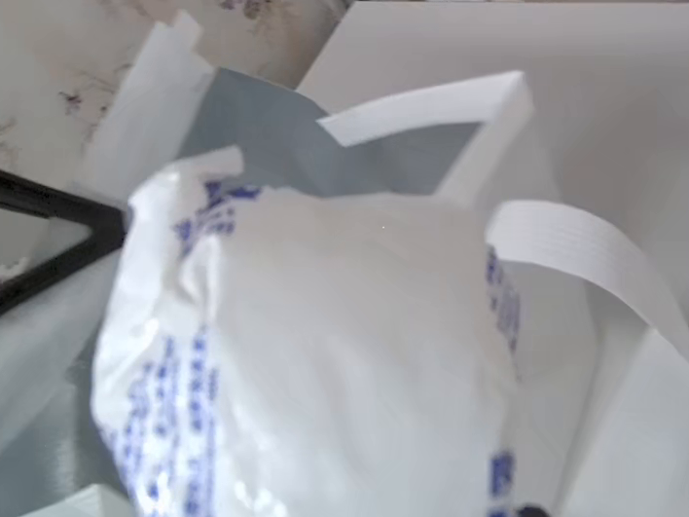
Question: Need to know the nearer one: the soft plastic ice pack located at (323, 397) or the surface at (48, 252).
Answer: the soft plastic ice pack located at (323, 397)

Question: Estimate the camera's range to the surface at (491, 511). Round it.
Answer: The surface at (491, 511) sits about 7 centimetres away.

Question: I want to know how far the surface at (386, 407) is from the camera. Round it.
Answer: 7 centimetres from the camera.

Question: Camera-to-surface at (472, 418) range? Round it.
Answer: Approximately 7 centimetres.

